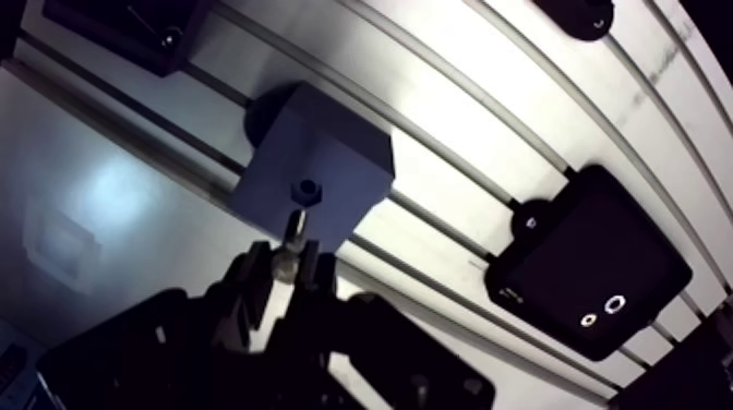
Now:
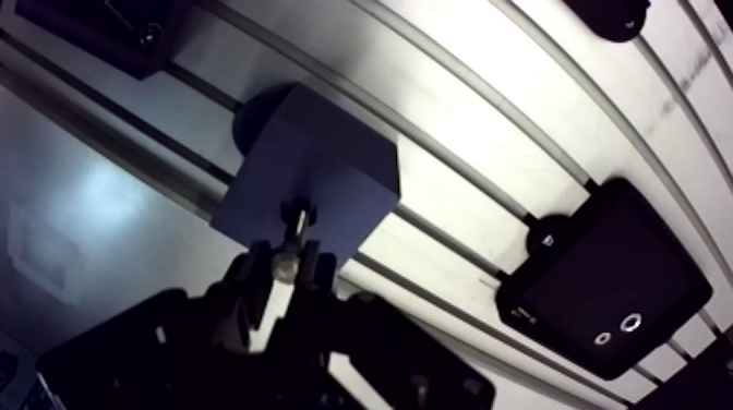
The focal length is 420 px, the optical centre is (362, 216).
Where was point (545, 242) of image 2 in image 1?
[529, 225]
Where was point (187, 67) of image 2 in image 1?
[202, 67]
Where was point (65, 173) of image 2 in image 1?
[85, 166]
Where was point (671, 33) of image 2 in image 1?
[639, 31]
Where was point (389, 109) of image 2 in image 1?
[384, 104]
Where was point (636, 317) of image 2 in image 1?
[619, 299]
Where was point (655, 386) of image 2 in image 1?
[643, 370]
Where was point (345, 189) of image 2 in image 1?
[346, 170]
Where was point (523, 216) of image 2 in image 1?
[507, 201]
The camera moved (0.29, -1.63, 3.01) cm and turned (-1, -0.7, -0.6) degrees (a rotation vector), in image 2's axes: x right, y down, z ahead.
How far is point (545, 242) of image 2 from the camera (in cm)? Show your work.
In image 1: (529, 225)
Lens distortion: too large to triangulate
Depth by eye: about 28.4 cm
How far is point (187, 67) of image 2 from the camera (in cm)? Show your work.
In image 1: (202, 67)
Lens distortion: too large to triangulate
Depth by eye: about 23.9 cm
